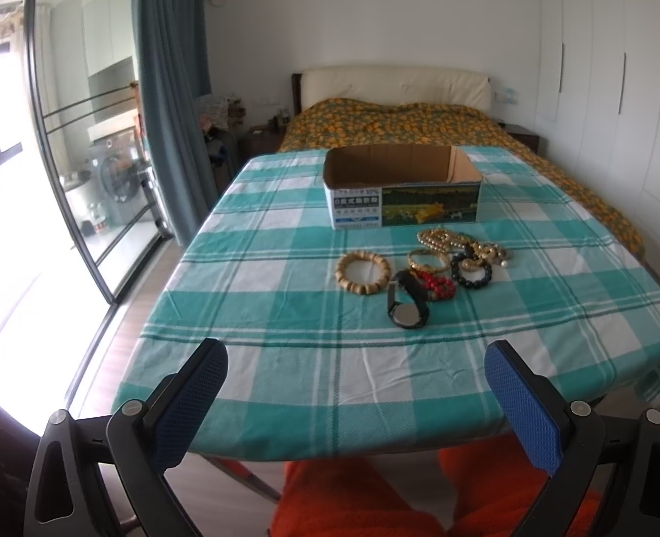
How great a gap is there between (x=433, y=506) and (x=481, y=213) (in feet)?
2.76

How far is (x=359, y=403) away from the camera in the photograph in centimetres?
29.0

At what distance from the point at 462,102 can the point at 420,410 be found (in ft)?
8.82

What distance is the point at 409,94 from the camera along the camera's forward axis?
2191 millimetres

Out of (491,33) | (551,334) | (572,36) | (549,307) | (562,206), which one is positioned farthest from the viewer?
(491,33)

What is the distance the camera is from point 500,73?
2121 mm

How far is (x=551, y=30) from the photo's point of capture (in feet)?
5.30

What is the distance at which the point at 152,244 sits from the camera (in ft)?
6.47

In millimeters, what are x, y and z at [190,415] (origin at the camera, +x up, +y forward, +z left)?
(-47, 82, 45)

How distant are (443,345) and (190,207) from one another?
1908 millimetres

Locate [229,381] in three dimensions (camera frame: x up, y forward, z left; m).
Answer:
(-0.128, 0.321, 0.115)

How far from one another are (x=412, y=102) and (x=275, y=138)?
1199 millimetres

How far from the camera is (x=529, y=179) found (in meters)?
0.68

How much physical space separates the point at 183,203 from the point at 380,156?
1614 mm

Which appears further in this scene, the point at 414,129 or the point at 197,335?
the point at 414,129

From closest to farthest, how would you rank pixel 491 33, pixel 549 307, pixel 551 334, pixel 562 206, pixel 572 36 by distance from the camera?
pixel 551 334, pixel 549 307, pixel 562 206, pixel 572 36, pixel 491 33

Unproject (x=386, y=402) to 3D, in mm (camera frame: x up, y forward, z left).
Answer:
(-136, 288, -55)

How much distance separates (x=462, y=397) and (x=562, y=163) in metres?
2.87

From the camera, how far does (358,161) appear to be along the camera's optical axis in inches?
26.06

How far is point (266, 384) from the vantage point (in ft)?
1.04

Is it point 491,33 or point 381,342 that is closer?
point 381,342

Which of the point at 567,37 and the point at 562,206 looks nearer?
the point at 562,206

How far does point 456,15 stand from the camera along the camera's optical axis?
1.85 metres
